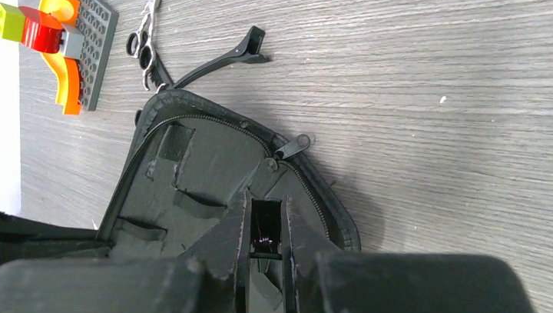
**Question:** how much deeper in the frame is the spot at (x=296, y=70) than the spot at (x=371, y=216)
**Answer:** 3.1 cm.

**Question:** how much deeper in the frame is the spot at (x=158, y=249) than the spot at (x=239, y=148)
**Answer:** 6.4 cm.

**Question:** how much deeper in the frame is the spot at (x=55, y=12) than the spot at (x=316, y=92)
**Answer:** 20.0 cm.

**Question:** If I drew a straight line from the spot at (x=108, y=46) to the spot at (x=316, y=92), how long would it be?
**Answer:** 29.6 cm.

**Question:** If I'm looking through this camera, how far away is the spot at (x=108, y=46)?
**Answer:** 39.7 cm.

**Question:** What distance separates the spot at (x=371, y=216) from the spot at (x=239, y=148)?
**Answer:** 9.9 cm.

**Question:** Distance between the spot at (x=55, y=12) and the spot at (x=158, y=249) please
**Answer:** 34.6 cm.

